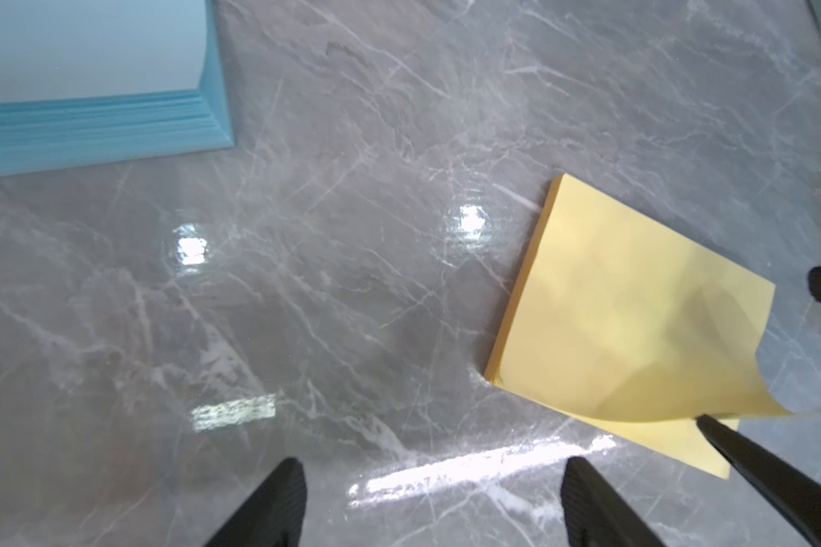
[request] Suppose the robot spins its wrist half a turn around the camera's viewing axis. Would the long yellow page near <636, 321> then appear left or right of the blue page near <67, 13>?
[reply] left
[request] Which way should I push the long yellow page near <636, 321> to get it closer to the blue page near <67, 13>: left or right, from the camera's view?
[reply] left
